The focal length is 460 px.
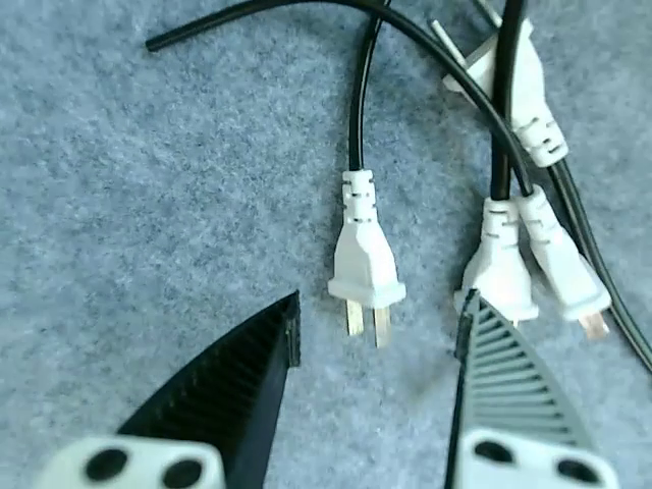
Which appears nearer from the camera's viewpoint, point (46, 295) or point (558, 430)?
point (558, 430)

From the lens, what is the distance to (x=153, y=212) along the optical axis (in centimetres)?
14.5

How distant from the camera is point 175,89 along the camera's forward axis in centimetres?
13.2

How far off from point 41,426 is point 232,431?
134 mm

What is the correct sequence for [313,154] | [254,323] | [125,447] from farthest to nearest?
[313,154] → [254,323] → [125,447]

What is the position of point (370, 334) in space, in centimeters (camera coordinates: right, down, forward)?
(1.5, 3.1, 16.0)

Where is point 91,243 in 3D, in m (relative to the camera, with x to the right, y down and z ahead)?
(-0.076, 0.000, 0.149)

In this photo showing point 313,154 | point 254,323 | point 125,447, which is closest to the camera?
point 125,447

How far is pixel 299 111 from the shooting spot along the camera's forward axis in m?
0.13

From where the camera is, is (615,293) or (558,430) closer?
(558,430)

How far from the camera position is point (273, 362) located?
0.11 m

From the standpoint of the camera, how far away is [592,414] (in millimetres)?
170

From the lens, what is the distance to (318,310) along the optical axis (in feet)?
0.51

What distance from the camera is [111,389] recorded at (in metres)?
0.17

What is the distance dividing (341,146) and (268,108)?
0.94 inches

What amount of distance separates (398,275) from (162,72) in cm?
9.4

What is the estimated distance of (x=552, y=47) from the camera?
0.419ft

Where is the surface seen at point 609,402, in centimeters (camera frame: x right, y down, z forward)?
(10.4, 5.8, 16.8)

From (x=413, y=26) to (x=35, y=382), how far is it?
17.4 centimetres

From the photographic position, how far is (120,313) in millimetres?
158

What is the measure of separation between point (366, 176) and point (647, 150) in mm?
85

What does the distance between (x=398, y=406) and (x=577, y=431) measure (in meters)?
0.10
